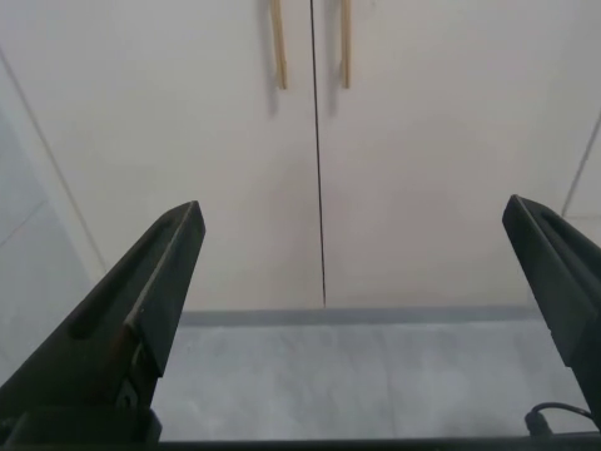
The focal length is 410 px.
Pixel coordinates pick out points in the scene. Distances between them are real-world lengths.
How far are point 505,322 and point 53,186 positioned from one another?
959 millimetres

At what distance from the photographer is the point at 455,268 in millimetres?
768

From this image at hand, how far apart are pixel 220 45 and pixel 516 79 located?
15.67 inches

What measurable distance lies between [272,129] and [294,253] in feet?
0.82

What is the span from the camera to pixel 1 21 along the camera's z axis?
0.55 m

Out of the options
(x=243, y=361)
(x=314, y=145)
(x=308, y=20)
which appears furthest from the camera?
(x=243, y=361)

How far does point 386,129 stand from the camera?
1.959 ft

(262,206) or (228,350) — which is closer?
(262,206)

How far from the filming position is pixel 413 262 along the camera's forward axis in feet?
2.51

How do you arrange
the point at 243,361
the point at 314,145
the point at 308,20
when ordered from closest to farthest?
the point at 308,20
the point at 314,145
the point at 243,361

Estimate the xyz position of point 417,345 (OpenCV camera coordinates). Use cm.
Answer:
(26.4, 26.9, 90.1)

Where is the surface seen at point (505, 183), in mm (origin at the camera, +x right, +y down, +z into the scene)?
(331, -68, 641)

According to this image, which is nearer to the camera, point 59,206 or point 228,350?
point 59,206

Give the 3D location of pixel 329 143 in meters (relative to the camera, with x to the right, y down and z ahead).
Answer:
(0.045, -0.123, 0.618)

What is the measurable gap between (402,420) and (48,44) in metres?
0.84

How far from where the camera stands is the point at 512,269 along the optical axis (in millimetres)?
762

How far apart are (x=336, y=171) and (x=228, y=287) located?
13.55 inches

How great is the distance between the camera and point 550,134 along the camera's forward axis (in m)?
0.58

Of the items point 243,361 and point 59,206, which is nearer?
point 59,206

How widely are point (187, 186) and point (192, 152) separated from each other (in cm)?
6.5

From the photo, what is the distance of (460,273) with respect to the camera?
2.549 ft

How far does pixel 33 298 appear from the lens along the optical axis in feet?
2.22

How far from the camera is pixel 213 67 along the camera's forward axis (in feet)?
1.83
